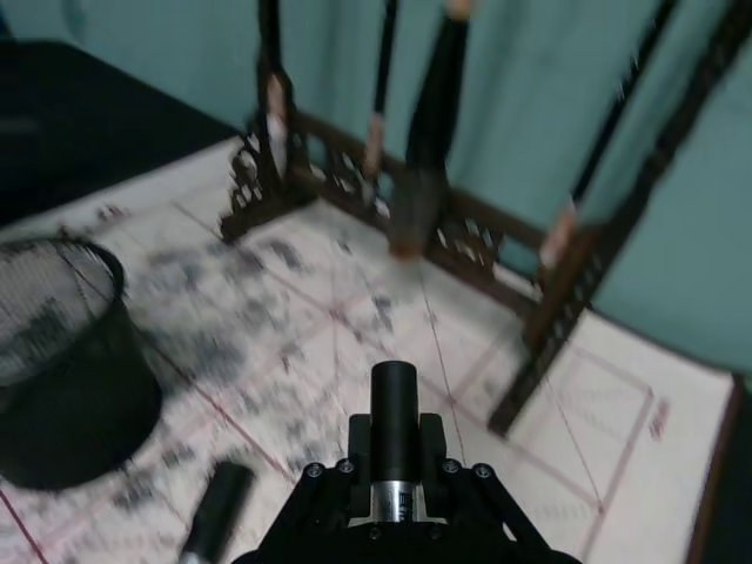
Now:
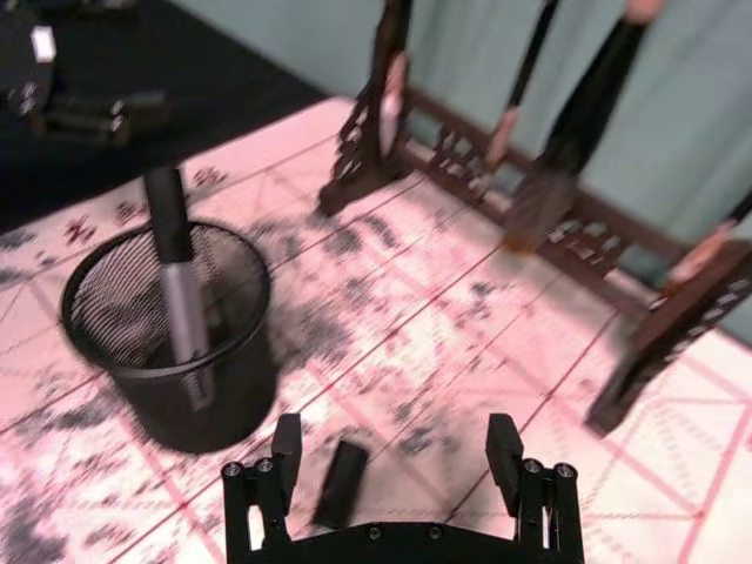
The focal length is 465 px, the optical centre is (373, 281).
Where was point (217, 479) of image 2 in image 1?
[82, 516]
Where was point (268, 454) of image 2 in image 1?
[144, 485]
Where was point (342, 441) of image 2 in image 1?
[225, 463]
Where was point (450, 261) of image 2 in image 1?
[355, 279]
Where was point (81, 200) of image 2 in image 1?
out of view
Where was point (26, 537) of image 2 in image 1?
out of view
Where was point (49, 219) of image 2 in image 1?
out of view
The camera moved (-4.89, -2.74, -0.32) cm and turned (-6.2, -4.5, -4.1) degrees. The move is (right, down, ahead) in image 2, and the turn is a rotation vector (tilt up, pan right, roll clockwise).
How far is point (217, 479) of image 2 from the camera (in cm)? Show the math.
Same point in image 1: (82, 516)
Lens distortion: small
With the camera's turn undone = (82, 516) rotated by (6.2, 4.5, 4.1) degrees = (129, 429)
Parallax in x = 129 - 217 = -88 px
Pixels from centre = 129 - 373 = -244 px
Depth = (focal length × move right - pixels from centre × move ahead) / parallax = (465 × (-4.89) - (-244) × (-0.32)) / (-88) = (-2273.85 - 78.08) / (-88) = -2351.93 / (-88) = 26.7 cm
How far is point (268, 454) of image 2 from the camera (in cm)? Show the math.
Same point in image 1: (144, 485)
Lens distortion: small
With the camera's turn undone = (144, 485) rotated by (6.2, 4.5, 4.1) degrees = (184, 408)
Parallax in x = 184 - 268 = -84 px
Pixels from centre = 184 - 373 = -189 px
Depth = (focal length × move right - pixels from centre × move ahead) / parallax = (465 × (-4.89) - (-189) × (-0.32)) / (-84) = (-2273.85 - 60.48) / (-84) = -2334.33 / (-84) = 27.8 cm
